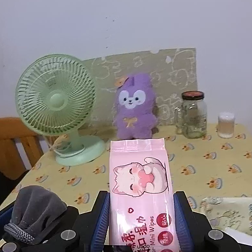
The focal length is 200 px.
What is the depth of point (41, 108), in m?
0.44
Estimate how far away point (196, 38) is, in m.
0.58
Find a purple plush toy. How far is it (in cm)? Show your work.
Pixel: (134, 113)
Endpoints: (115, 107), (155, 105)
Apparent size = sqrt((155 - 115)^2 + (107 - 105)^2) = 40 px
True size: about 13.1 cm
Distance from the camera = focal length * true size / apparent size = 200 * 13.1 / 40 = 65.5 cm
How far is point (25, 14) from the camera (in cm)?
56.5
